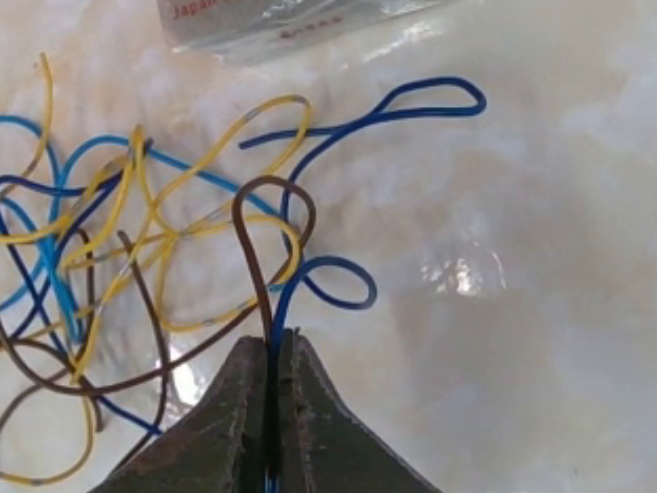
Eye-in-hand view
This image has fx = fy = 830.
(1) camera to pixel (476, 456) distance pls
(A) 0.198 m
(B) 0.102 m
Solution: A
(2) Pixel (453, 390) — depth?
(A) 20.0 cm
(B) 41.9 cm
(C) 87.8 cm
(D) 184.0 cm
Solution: A
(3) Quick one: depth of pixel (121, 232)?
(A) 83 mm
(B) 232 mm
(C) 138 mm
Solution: B
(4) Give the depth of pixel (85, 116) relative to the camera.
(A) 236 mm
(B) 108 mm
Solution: A
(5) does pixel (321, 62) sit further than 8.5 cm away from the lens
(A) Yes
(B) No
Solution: A
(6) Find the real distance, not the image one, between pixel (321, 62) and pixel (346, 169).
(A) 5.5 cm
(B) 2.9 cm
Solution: B
